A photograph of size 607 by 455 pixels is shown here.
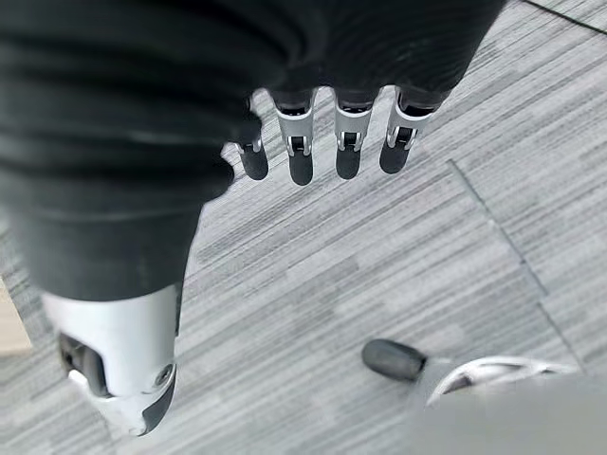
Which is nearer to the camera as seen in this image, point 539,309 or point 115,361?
point 115,361

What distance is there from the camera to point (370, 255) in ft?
1.88

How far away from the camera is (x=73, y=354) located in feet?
0.23

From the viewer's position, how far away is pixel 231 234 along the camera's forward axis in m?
0.65

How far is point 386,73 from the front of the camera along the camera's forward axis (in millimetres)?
74

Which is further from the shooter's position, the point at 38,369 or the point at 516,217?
the point at 38,369

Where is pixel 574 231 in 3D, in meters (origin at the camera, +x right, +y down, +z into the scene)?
(0.477, -0.016, 0.498)

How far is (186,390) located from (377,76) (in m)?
0.70

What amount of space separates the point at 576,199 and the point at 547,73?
23.1 cm

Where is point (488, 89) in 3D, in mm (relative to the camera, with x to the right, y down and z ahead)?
(365, -277, 548)

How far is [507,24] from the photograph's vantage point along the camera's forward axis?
0.55m

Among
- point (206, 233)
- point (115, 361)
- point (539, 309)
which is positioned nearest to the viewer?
point (115, 361)

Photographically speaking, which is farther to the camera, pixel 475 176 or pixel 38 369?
pixel 38 369

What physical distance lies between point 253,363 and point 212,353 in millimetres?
91

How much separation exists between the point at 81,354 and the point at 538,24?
0.81 m

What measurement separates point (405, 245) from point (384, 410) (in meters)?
0.30

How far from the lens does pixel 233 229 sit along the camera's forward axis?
0.65 m

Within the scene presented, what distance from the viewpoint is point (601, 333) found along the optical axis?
47.6cm

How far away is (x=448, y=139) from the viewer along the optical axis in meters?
0.56

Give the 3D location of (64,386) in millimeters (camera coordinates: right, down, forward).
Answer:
(-522, 337, 698)

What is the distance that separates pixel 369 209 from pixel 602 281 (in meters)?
0.39

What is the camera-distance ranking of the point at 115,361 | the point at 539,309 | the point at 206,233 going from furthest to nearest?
the point at 206,233 > the point at 539,309 > the point at 115,361

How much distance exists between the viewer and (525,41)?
0.54 m
